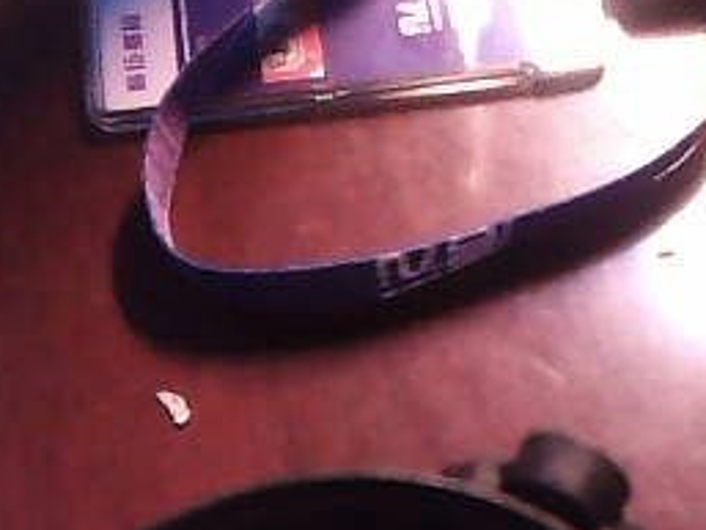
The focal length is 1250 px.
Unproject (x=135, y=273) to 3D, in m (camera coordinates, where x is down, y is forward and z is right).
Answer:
(0.002, 0.240, -0.040)

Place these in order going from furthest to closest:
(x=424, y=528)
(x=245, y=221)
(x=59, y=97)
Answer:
(x=59, y=97)
(x=245, y=221)
(x=424, y=528)

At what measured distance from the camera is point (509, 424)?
21.7 cm

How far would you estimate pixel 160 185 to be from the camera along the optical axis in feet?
0.792

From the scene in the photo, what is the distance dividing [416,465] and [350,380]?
0.067ft

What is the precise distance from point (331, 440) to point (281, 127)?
68mm

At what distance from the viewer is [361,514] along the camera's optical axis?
0.324 feet

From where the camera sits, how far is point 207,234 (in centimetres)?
24.2

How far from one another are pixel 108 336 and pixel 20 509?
3.5 cm

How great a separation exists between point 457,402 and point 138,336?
6.0 cm

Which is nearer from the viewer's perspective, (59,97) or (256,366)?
(256,366)

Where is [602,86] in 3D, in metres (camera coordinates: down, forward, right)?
(-0.036, 0.253, 0.051)

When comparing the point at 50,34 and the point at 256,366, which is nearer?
the point at 256,366

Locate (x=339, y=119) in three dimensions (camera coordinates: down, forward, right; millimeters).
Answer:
(-29, 254, -3)

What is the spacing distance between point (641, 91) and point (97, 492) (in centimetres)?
13.1

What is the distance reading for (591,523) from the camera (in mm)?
101

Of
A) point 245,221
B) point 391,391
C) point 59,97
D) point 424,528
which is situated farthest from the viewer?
point 59,97

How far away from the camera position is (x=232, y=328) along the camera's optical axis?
0.232 metres

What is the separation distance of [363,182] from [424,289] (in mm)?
27

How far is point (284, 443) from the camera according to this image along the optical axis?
0.719 feet

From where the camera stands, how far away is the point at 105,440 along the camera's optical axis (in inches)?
8.76

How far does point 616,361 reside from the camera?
22.2cm

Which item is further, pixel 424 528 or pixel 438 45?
pixel 438 45
